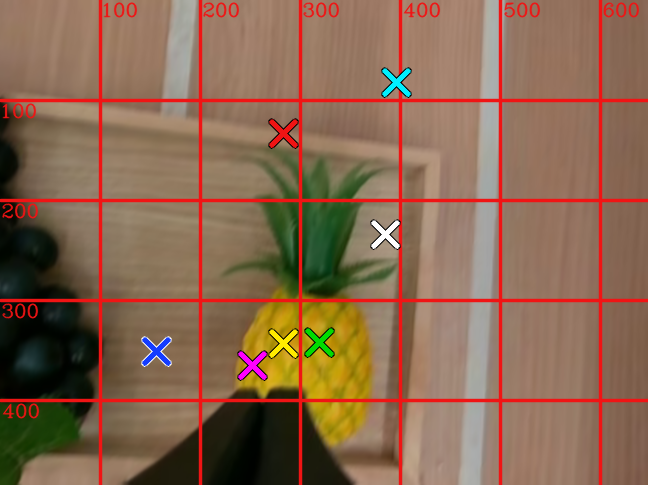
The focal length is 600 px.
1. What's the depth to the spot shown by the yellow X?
Relative to the camera, the spot shown by the yellow X sits at a depth of 23.5 cm.
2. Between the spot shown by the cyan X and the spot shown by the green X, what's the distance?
In the real scene, the spot shown by the cyan X and the spot shown by the green X are separated by 15.1 cm, point to point.
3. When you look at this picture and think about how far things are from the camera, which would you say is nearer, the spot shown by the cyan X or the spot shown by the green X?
Of the two, the spot shown by the cyan X and the spot shown by the green X, the one nearest the camera is the spot shown by the green X.
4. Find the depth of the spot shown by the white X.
From where the picture was taken, the spot shown by the white X is about 30.0 cm away.
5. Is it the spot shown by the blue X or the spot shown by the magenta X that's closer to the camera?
In this photo, of the spot shown by the blue X and the spot shown by the magenta X, the one closer to the camera is the spot shown by the magenta X.
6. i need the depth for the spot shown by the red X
The z-distance from the camera to the spot shown by the red X is 27.9 cm.
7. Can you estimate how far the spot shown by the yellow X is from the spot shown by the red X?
As the crow flies, the spot shown by the red X to the spot shown by the yellow X is 10.0 cm.
